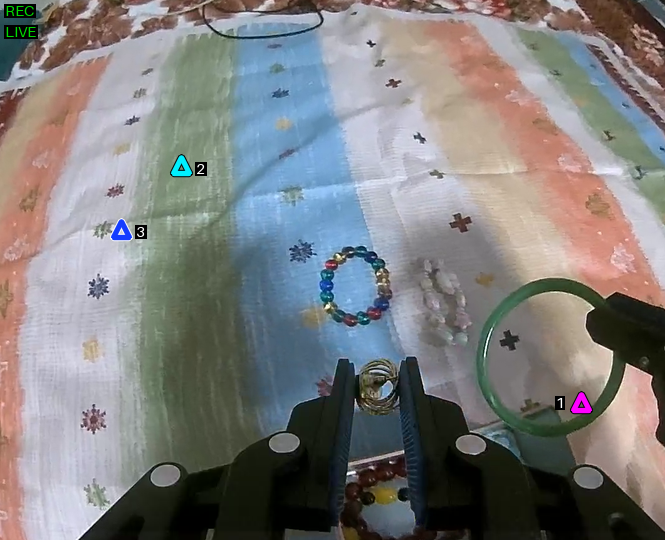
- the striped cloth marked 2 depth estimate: 369 mm.
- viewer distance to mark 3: 324 mm.
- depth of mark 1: 247 mm.
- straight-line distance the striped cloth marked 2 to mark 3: 92 mm.
